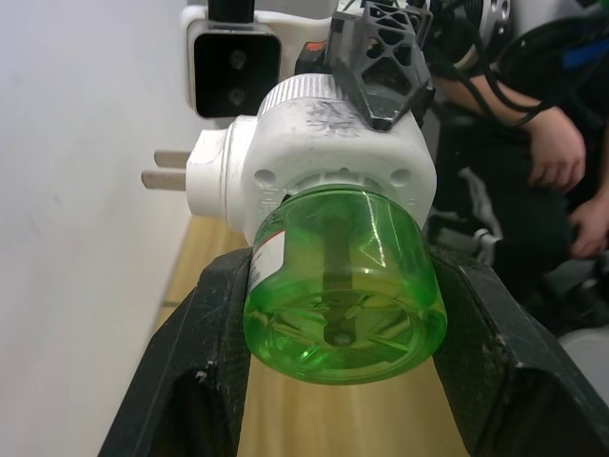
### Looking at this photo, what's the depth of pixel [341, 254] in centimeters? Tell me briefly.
Roughly 7.0 cm.

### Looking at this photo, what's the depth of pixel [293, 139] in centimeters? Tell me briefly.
It's 8.5 cm away.

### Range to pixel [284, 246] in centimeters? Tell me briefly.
Somewhere near 7.7 cm.

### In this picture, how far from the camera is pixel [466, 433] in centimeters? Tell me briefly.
I'd say 6.9 cm.

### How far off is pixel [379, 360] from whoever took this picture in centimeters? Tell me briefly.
I'd estimate 8.1 cm.

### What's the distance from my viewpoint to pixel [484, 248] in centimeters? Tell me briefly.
It's 92.3 cm away.

